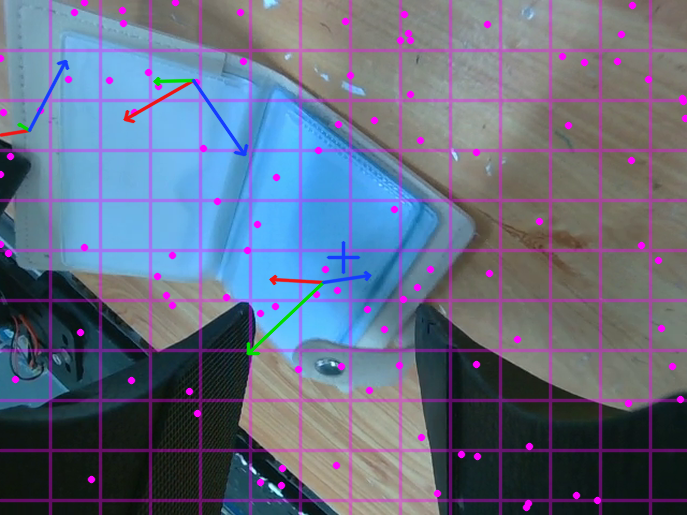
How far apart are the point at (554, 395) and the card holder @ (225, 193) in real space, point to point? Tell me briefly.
About 14.0 centimeters apart.
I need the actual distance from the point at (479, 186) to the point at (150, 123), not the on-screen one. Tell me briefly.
Approximately 10.9 centimeters.
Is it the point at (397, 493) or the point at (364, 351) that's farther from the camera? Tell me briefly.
Farther: the point at (397, 493)
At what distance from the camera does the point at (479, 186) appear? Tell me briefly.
About 13.5 centimeters.
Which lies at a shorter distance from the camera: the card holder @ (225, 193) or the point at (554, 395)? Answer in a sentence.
It looks like the point at (554, 395) is nearer.
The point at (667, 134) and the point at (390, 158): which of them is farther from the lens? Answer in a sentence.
That's the point at (390, 158).
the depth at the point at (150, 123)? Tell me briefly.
Maybe 15.5 centimeters.
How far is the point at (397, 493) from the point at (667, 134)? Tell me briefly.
Straight line: 18.7 centimeters.
